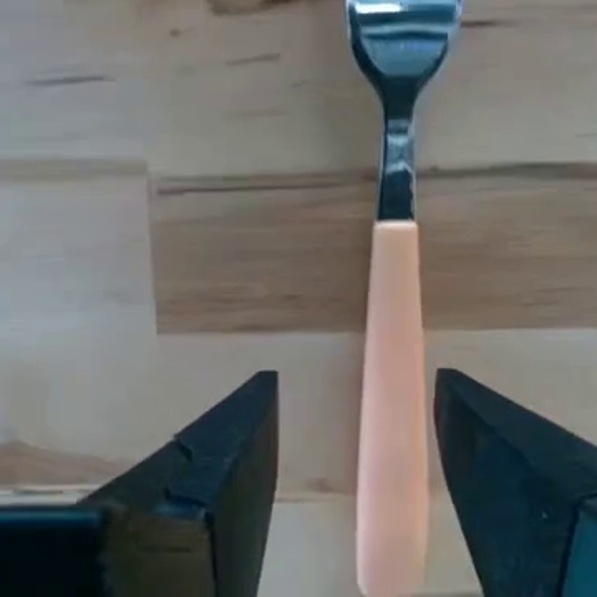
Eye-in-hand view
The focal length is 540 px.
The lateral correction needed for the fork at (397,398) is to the right.
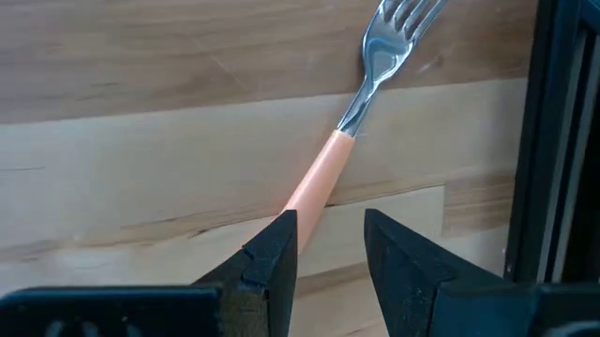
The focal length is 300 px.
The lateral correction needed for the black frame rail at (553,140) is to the right.
